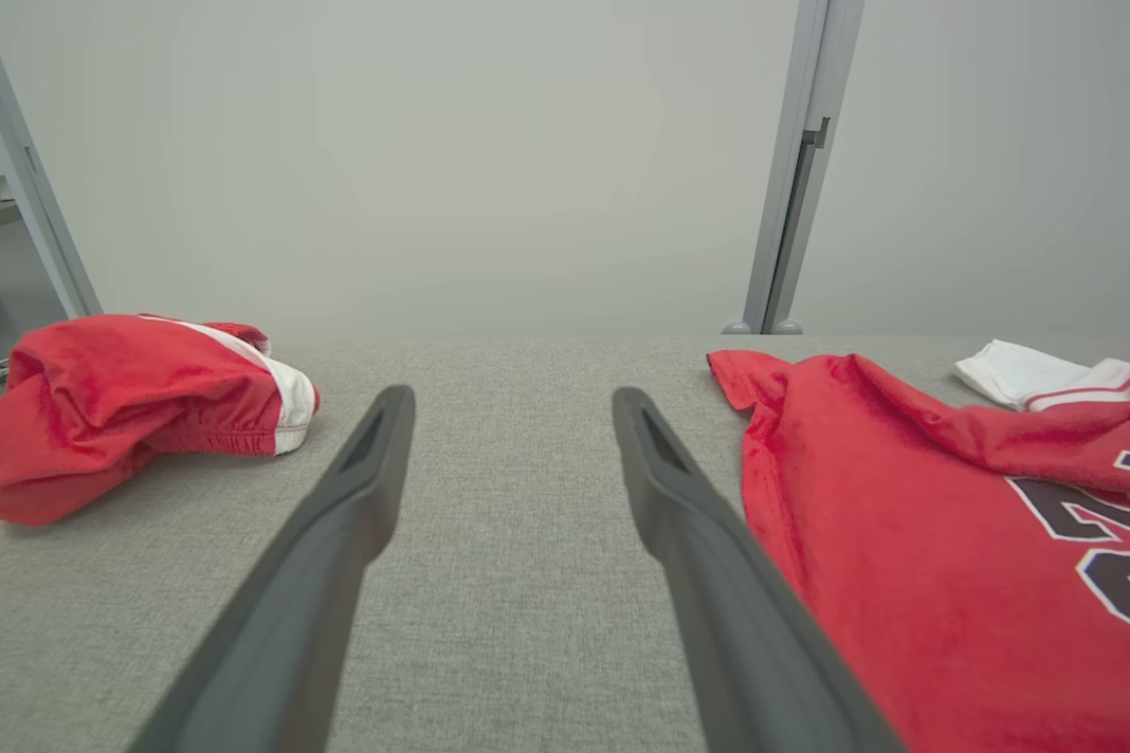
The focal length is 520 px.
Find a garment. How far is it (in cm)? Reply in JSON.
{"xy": [137, 387], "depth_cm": 24.8}
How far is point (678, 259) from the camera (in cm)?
67.2
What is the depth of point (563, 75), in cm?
57.6
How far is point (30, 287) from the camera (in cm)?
155.3
